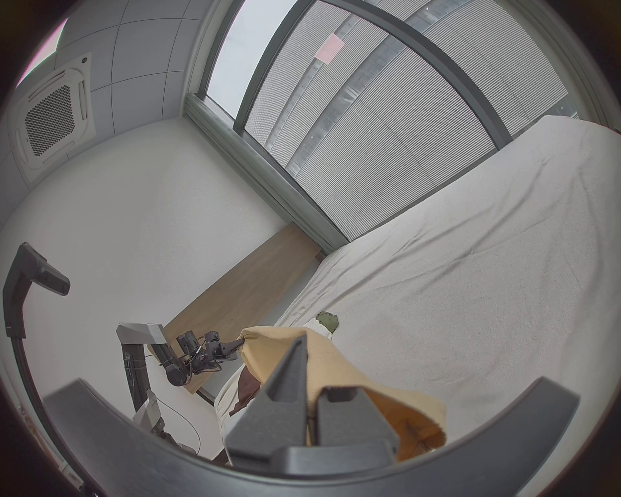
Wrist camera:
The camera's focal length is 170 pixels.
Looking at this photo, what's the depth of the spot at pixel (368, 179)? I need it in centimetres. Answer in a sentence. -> Relative to the camera, the spot at pixel (368, 179) sits at a depth of 111.2 cm.
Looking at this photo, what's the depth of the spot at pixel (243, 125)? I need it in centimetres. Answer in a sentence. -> Relative to the camera, the spot at pixel (243, 125) sits at a depth of 140.0 cm.
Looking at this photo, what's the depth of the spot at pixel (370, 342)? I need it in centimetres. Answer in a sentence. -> Relative to the camera, the spot at pixel (370, 342) sits at a depth of 39.4 cm.
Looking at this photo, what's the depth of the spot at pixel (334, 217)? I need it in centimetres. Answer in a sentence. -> Relative to the camera, the spot at pixel (334, 217) sits at a depth of 145.2 cm.
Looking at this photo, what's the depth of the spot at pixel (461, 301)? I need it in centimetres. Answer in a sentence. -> Relative to the camera, the spot at pixel (461, 301) sits at a depth of 26.9 cm.
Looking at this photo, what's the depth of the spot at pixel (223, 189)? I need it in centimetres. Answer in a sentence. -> Relative to the camera, the spot at pixel (223, 189) sits at a depth of 140.2 cm.
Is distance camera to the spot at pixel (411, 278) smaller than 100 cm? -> Yep.
